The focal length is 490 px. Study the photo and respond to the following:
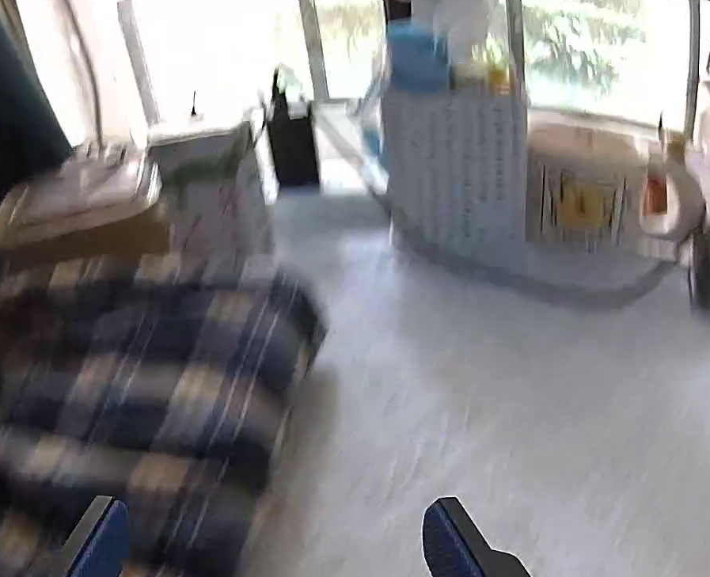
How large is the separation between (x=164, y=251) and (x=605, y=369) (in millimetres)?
318

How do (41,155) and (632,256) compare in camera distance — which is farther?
(41,155)

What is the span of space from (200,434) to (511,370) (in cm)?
15.7

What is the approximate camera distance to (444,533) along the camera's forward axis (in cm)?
9.6

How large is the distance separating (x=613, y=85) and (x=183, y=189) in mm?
1915

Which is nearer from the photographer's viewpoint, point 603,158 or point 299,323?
point 299,323

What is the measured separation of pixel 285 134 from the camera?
0.370 meters

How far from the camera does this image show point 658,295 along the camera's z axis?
28.1 centimetres

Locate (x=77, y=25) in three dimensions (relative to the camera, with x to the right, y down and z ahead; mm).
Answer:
(-1064, -1164, 1577)

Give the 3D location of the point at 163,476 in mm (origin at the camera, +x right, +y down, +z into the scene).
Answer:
(-66, 64, 150)

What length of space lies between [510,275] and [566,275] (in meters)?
0.039

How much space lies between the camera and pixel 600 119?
1.722 m

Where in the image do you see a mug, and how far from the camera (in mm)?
(598, 201), 289 mm

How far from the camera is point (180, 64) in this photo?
1.806 m

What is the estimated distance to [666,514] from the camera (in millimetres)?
159

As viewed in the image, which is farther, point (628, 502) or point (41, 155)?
point (41, 155)

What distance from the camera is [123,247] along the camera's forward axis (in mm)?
348

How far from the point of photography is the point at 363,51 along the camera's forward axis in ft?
5.676
